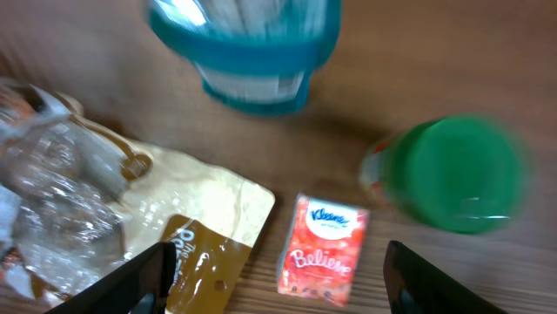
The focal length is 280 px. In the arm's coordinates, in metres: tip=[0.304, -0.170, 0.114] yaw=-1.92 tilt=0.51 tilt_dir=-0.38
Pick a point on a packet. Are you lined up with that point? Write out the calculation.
Packet: pixel (327, 229)
Where the gripper would land: (274, 207)
Gap right in the picture ≈ 0.038 m
Gap up in the picture ≈ -0.012 m
Picture right, in the arm's axes = (cos(yaw), sin(yaw)) = (cos(-1.92), sin(-1.92)) = (-0.342, -0.940)
Picture up, in the arm's axes = (-sin(yaw), cos(yaw)) = (0.940, -0.342)
Move = gap right × picture right + gap up × picture up = 0.038 × (-0.342, -0.940) + (-0.012) × (0.940, -0.342) = (-0.024, -0.032) m
Target = tip + move = (0.304, -0.170) + (-0.024, -0.032) = (0.280, -0.202) m
Length of the move = √((-0.024)² + (-0.032)²) = 0.040 m
Lined up (within 0.02 m)? 0.040 ≥ 0.02, so no
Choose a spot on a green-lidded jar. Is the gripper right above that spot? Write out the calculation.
Green-lidded jar: pixel (446, 173)
Where the gripper would land: (274, 207)
Gap right in the picture ≈ 0.093 m
Gap up in the picture ≈ 0.029 m
Picture right, in the arm's axes = (cos(yaw), sin(yaw)) = (cos(-1.92), sin(-1.92)) = (-0.342, -0.940)
Picture up, in the arm's axes = (-sin(yaw), cos(yaw)) = (0.940, -0.342)
Move = gap right × picture right + gap up × picture up = 0.093 × (-0.342, -0.940) + 0.029 × (0.940, -0.342) = (-0.005, -0.097) m
Target = tip + move = (0.304, -0.170) + (-0.005, -0.097) = (0.299, -0.267) m
Length of the move = √((-0.005)² + (-0.097)²) = 0.097 m
Lined up (within 0.02 m)? 0.097 ≥ 0.02, so no
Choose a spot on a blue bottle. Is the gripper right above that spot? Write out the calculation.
Blue bottle: pixel (256, 44)
Where the gripper would land: (274, 207)
Gap right in the picture ≈ -0.008 m
Gap up in the picture ≈ 0.076 m
Picture right, in the arm's axes = (cos(yaw), sin(yaw)) = (cos(-1.92), sin(-1.92)) = (-0.342, -0.940)
Picture up, in the arm's axes = (-sin(yaw), cos(yaw)) = (0.940, -0.342)
Move = gap right × picture right + gap up × picture up = -0.008 × (-0.342, -0.940) + 0.076 × (0.940, -0.342) = (0.074, -0.018) m
Target = tip + move = (0.304, -0.170) + (0.074, -0.018) = (0.378, -0.188) m
Length of the move = √(0.074² + (-0.018)²) = 0.076 m
Lined up (within 0.02 m)? 0.076 ≥ 0.02, so no
